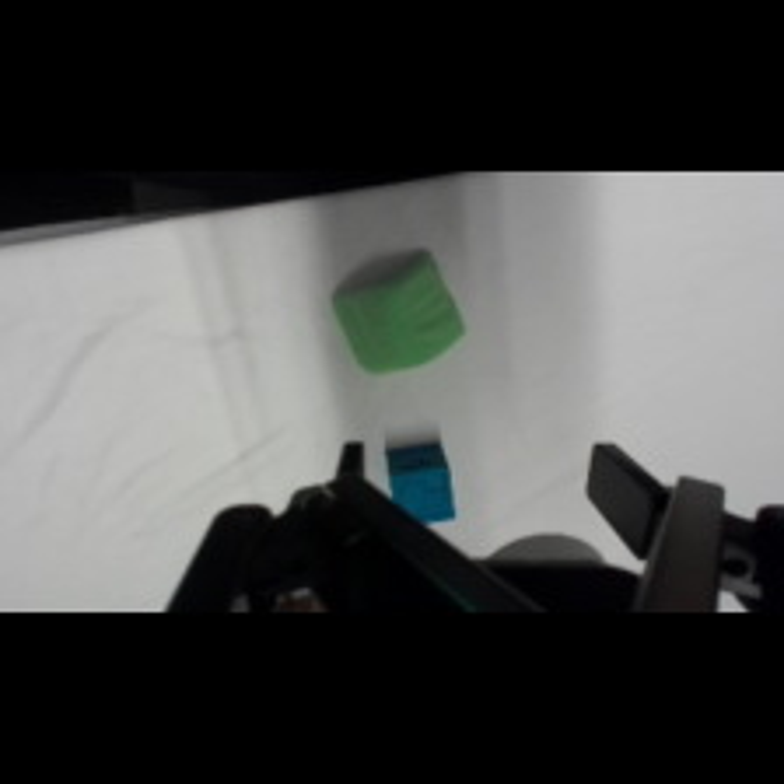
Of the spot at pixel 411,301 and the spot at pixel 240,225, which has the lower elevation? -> spot at pixel 240,225
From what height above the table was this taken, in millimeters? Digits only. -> 396
